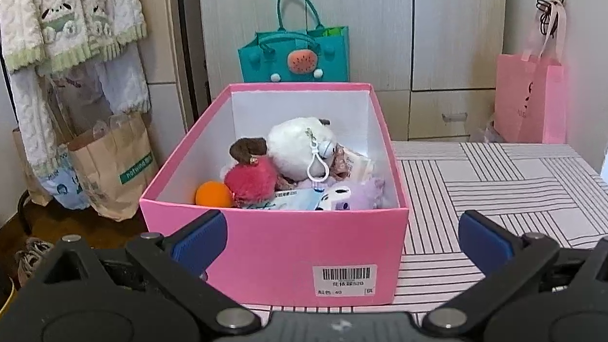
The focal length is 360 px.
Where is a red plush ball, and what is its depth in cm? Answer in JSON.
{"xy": [252, 182], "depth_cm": 36.6}
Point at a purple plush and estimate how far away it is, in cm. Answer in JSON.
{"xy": [343, 195], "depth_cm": 36.6}
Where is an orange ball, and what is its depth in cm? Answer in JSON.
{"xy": [211, 195], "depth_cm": 35.3}
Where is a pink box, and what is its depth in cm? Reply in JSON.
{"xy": [273, 261], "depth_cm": 26.3}
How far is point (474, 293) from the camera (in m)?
0.066
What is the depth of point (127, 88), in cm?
120.6
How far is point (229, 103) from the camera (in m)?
0.499
